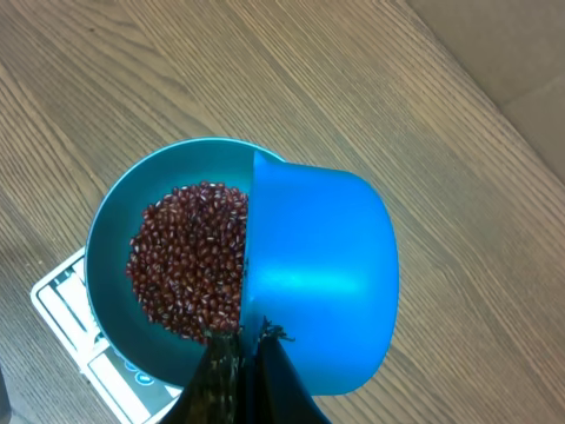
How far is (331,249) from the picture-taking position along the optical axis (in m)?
0.100

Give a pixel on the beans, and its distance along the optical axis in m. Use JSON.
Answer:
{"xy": [188, 259], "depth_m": 0.293}

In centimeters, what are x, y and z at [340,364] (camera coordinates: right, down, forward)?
(1.5, 3.9, 10.0)

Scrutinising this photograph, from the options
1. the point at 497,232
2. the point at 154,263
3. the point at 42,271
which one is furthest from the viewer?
the point at 497,232

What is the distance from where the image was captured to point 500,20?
369 mm

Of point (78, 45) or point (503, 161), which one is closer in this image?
point (78, 45)

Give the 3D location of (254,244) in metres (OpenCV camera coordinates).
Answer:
(-0.007, 0.008, 0.097)

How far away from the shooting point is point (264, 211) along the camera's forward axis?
0.334ft

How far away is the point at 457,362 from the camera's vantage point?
379 mm

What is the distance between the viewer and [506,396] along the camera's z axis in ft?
1.258

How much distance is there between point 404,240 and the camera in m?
0.386

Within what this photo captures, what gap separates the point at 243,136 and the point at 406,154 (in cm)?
16.9

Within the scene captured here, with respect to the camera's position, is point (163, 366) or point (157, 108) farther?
point (157, 108)

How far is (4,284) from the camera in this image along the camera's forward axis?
0.313 metres

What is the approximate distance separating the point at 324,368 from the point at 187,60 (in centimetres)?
34.9

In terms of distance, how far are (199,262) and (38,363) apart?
171 millimetres

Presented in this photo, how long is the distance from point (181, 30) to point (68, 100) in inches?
5.15

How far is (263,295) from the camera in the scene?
93 millimetres
